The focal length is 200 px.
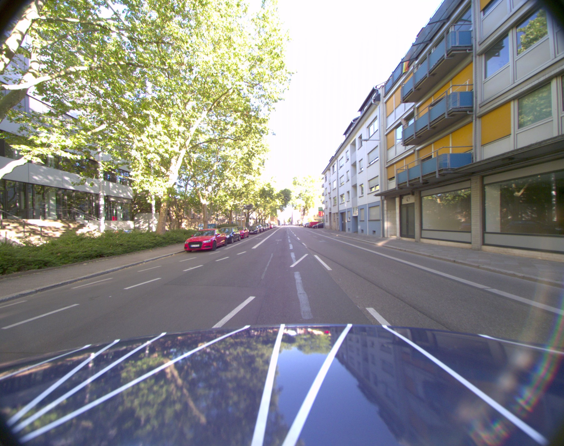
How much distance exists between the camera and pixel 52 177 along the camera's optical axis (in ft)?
60.2

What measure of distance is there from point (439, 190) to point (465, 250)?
3.59 metres

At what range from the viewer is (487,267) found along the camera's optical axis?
6.68 metres

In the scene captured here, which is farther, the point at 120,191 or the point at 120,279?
the point at 120,191

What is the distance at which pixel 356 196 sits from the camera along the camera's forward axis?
85.2 feet

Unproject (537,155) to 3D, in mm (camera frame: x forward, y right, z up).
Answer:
(6295, 8089, 2205)

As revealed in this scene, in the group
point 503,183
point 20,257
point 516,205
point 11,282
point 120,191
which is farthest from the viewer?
point 120,191

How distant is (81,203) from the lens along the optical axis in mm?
26894

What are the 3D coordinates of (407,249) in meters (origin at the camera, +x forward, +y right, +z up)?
(11.18, 7.02, -1.37)

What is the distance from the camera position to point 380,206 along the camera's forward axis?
59.5ft

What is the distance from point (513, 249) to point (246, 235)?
20570 millimetres

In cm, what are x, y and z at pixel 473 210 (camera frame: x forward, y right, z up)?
(915, 879, 68)

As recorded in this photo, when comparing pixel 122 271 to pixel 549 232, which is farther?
pixel 549 232

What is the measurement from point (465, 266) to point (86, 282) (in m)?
13.1

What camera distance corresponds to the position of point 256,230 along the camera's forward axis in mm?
31846

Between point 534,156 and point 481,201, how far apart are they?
2.83 metres

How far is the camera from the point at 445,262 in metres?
7.86

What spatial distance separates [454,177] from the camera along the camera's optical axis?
9.40 metres

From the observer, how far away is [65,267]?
7.89m

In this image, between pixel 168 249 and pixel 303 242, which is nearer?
pixel 168 249

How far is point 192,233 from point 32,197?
13954 mm

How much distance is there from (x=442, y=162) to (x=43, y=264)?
1665 centimetres

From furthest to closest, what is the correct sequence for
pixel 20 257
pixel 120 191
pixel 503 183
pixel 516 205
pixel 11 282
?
pixel 120 191, pixel 516 205, pixel 503 183, pixel 20 257, pixel 11 282
